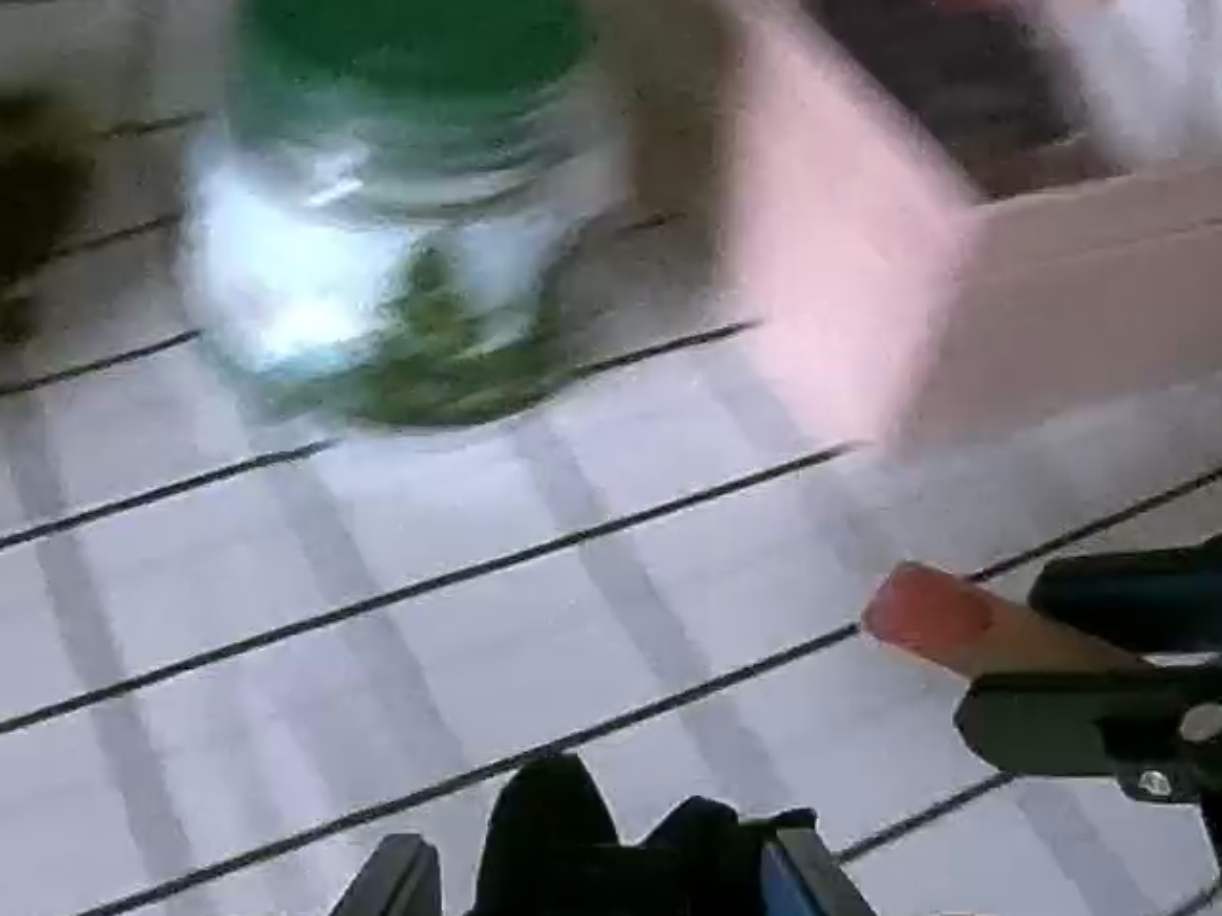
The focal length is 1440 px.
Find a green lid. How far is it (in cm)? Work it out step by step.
Position in the image: (410, 39)
Endpoints: (237, 28), (582, 59)
Apparent size = √((582 − 237)² + (59 − 28)²) = 346 px
Actual size ≈ 5.8 cm
Distance = focal length × actual size / apparent size = 1440 × 5.8 / 346 = 24.1 cm
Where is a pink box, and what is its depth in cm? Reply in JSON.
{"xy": [920, 306], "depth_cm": 25.8}
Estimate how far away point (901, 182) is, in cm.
25.3
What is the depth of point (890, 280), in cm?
26.5
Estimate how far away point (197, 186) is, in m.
0.24
